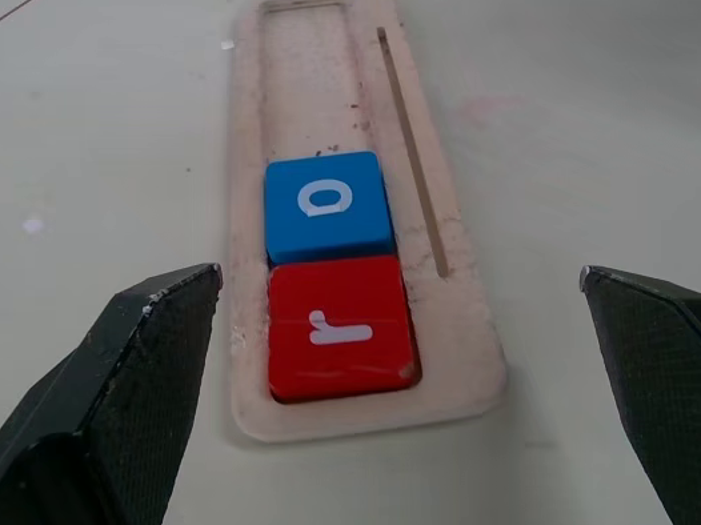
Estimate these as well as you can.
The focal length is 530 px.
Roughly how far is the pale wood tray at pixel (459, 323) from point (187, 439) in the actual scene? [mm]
approx. 58 mm

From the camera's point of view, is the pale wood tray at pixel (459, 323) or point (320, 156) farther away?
point (320, 156)

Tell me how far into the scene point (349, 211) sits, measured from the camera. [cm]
approx. 13 cm

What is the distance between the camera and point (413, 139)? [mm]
approx. 141 mm

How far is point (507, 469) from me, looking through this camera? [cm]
approx. 10 cm

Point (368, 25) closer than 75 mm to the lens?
nope

